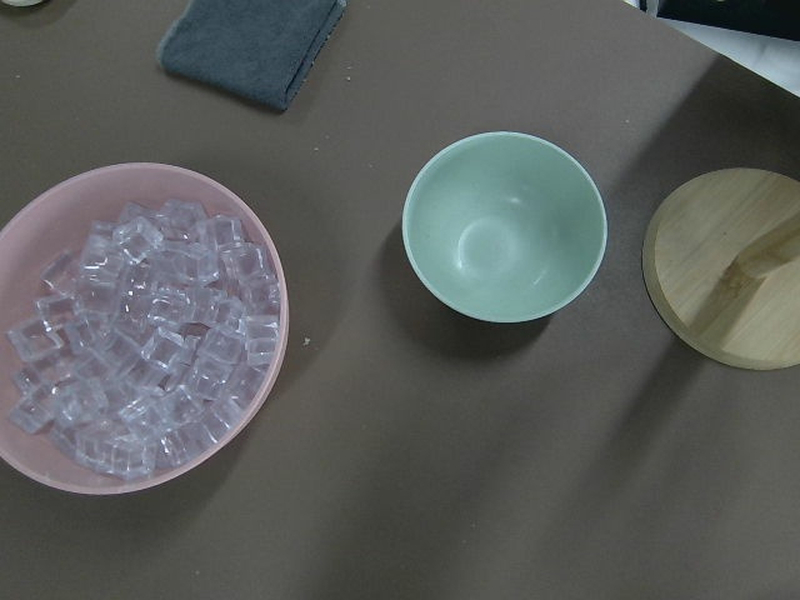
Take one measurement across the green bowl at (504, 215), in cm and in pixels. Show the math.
Real size ≈ 13.4 cm
Edges: (403, 227), (605, 227)
Apparent size = 605 - 403 = 202 px
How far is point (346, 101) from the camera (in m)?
0.478
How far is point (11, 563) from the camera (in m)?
0.401
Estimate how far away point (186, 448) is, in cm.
34.5
